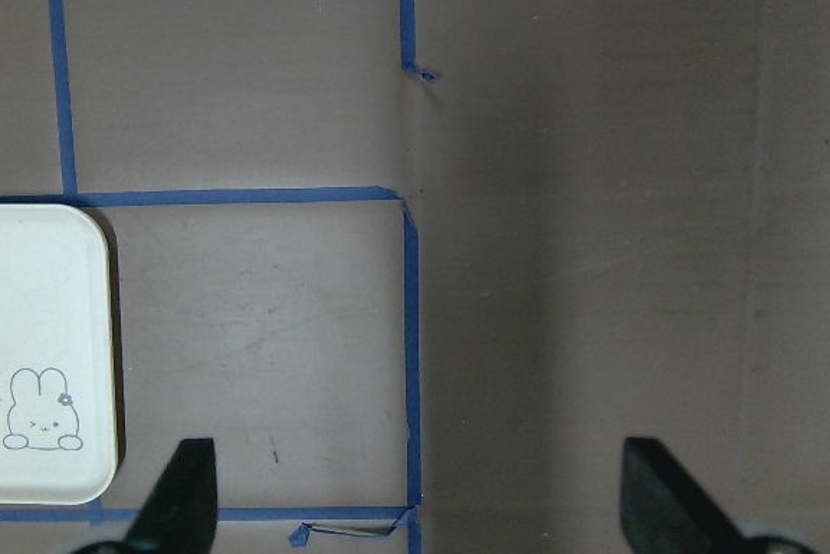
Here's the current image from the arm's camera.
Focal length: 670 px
How far is the small long-eared drawing at (42,416) located from the tray at (10,287)? Use a full sentence.
Answer:
Between the small long-eared drawing at (42,416) and the tray at (10,287), the distance is 9.9 centimetres.
In the real world, how wide is the small long-eared drawing at (42,416)? Use a full sentence.
Answer:
Measured across, the small long-eared drawing at (42,416) comes to 4.7 centimetres.
The tray is how far from the camera? Use a full sentence.
Answer:
As far as I can tell, the tray is 47.8 centimetres from the camera.
